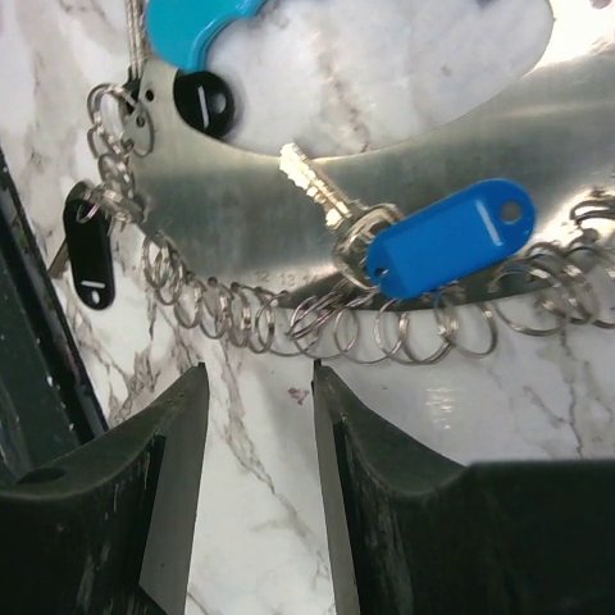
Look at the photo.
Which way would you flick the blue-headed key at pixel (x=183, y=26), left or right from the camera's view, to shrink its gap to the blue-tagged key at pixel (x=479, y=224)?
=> right
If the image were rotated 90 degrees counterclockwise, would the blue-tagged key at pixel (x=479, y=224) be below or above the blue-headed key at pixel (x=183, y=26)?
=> above
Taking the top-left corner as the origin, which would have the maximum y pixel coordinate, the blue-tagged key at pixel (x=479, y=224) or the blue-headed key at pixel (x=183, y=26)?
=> the blue-tagged key
